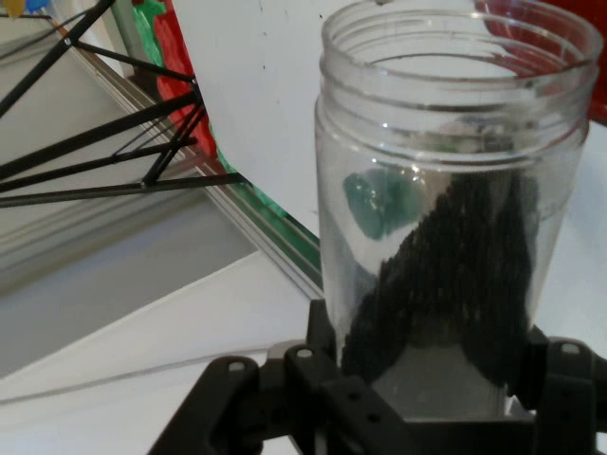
From this vantage point, how far off is the point at [266, 265]? [centimetres] Digits only.
95.8

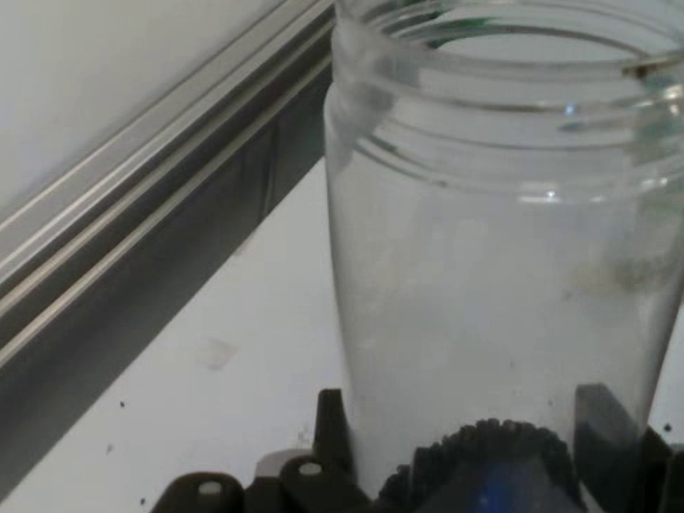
From this vantage point, how far off is the point at [23, 364]? [centimetres] Digits only.
53.0

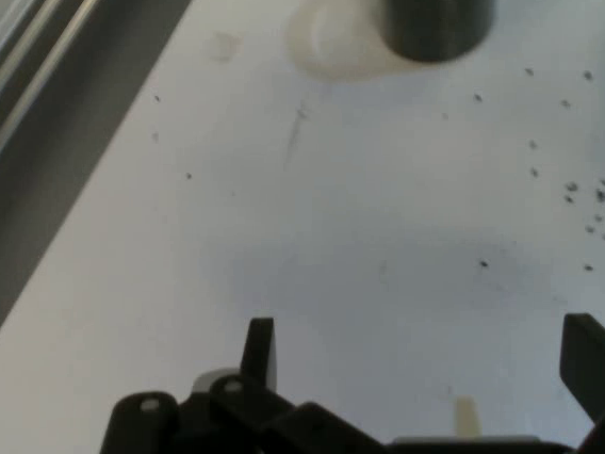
From this vantage point, how far off is the point at [374, 178]? [centimetres] Digits only.
34.1

